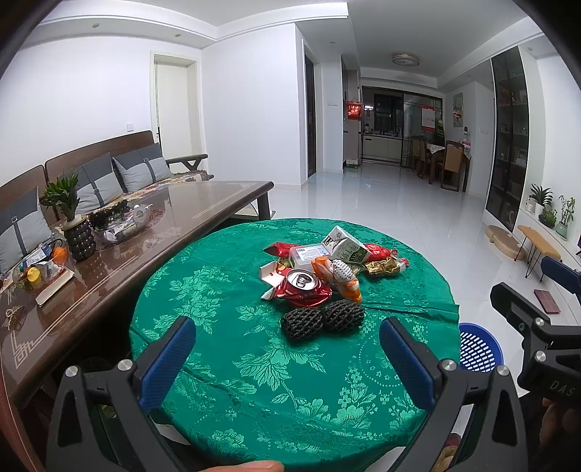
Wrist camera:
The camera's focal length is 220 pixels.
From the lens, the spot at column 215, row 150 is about 2821 millimeters away.
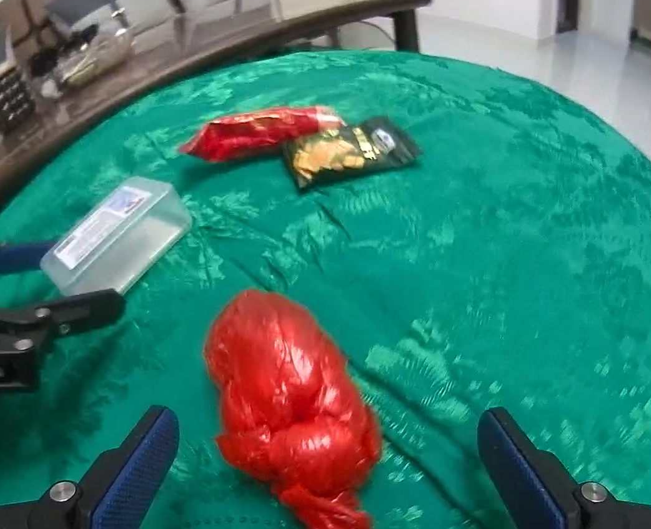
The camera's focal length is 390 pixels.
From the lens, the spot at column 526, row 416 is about 120 millimeters away.
